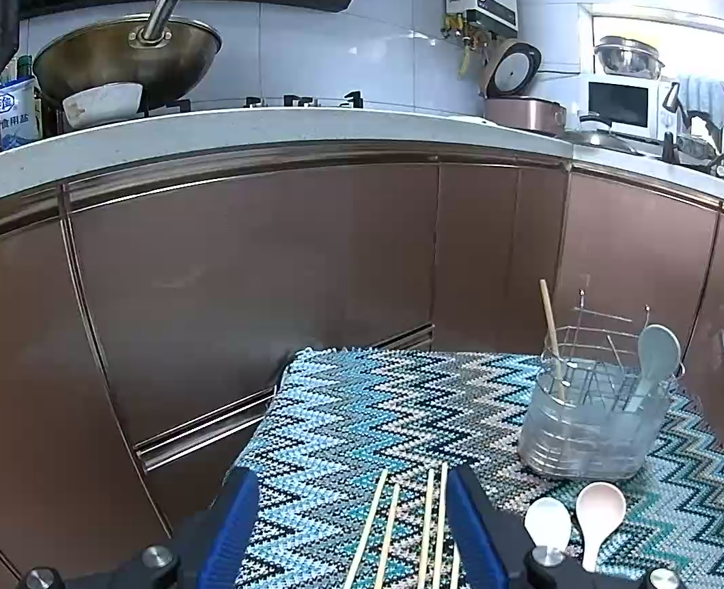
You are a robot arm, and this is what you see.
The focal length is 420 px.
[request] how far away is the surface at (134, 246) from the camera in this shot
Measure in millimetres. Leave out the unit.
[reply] 401
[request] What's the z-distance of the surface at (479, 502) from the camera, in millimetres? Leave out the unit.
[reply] 93
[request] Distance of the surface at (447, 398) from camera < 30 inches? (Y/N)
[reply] Y
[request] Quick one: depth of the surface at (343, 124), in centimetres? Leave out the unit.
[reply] 53.0
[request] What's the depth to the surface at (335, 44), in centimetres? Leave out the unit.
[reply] 111.0
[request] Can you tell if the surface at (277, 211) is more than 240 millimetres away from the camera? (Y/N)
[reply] Y
